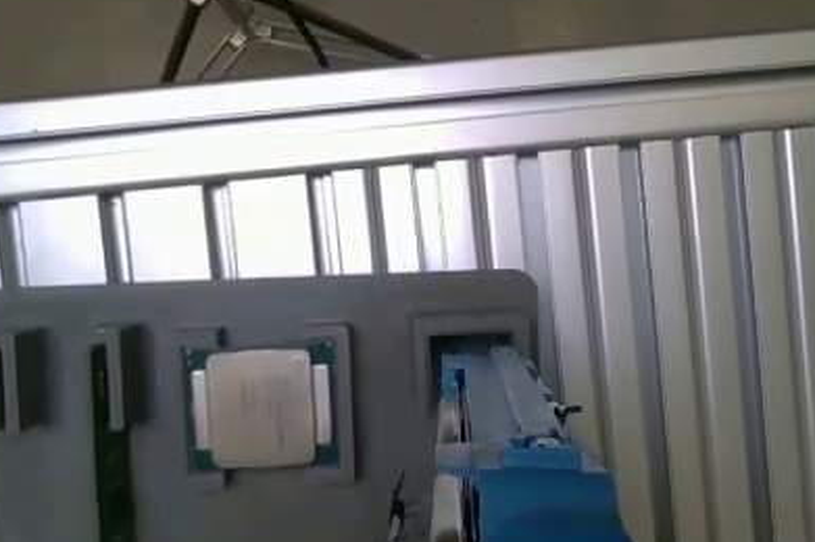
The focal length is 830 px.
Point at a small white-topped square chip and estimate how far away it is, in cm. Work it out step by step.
Pixel: (259, 388)
Edge pixels: (257, 350), (262, 464)
Size in pixels = √((262 - 257)² + (464 - 350)²) = 114 px
Real size ≈ 4.1 cm
Distance from the camera = focal length · real size / size in pixels = 830 · 4.1 / 114 = 29.9 cm
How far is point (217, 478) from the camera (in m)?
0.298
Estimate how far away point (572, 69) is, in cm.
31.9
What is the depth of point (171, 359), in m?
0.303
